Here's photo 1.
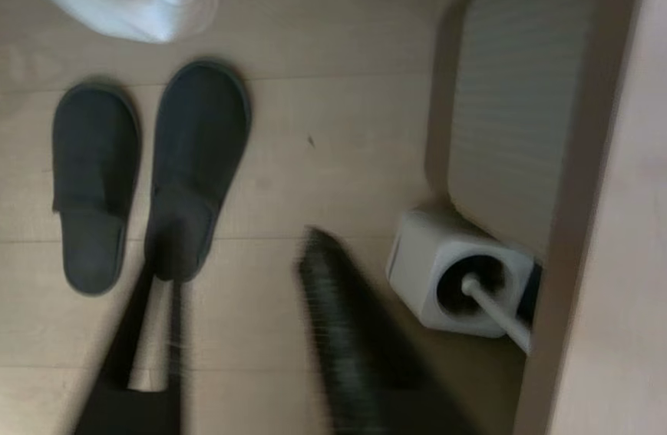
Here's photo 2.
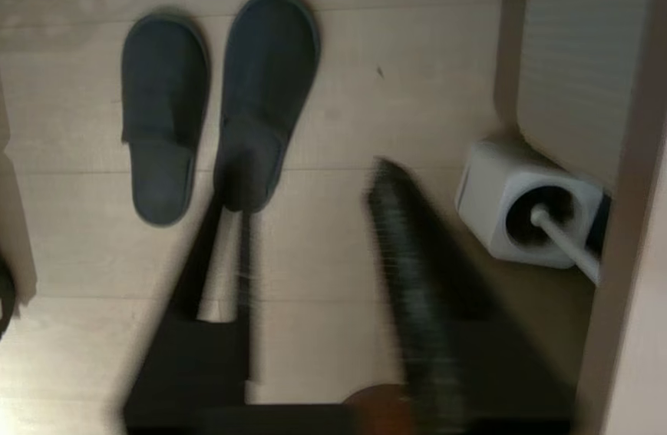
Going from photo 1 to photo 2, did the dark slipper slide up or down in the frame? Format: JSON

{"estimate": "up"}

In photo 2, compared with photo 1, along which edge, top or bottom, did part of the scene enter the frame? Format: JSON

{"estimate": "bottom"}

